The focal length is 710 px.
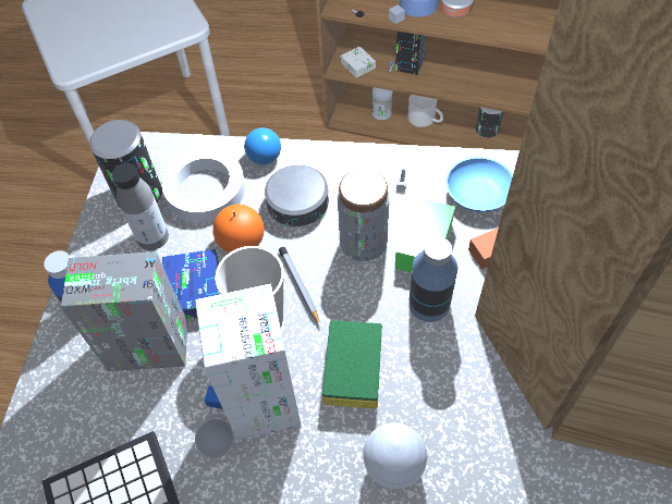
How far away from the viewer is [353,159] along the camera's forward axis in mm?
1010

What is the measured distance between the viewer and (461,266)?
0.905 metres

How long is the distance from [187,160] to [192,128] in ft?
4.535

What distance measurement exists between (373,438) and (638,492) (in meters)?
0.282

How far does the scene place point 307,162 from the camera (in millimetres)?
1010

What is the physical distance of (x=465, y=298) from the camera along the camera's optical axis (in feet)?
2.881

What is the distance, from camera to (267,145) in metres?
0.970

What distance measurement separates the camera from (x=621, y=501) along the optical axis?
2.426 ft

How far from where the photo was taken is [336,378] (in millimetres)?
792

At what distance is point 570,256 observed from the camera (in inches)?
23.60

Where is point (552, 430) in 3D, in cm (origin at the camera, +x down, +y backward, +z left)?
(19.5, -77.9, -23.6)

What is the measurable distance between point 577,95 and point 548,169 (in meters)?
0.085

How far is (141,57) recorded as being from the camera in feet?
6.041

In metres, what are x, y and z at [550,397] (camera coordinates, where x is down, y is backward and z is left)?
(0.151, -0.739, -0.221)

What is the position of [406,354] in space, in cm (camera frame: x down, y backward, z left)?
(12.1, -83.9, -8.3)

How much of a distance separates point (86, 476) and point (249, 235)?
1.109 feet

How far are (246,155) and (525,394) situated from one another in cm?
48.7
